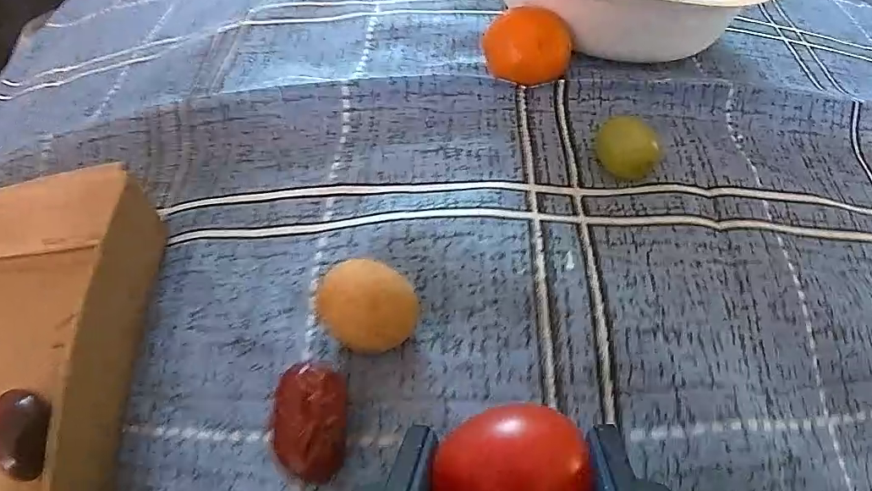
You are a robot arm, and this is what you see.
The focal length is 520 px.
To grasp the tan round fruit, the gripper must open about 1.0 inches.
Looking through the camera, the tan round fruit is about 5.1 inches away.
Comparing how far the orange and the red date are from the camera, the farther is the orange.
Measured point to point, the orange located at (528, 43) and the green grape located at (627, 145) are 2.2 inches apart.
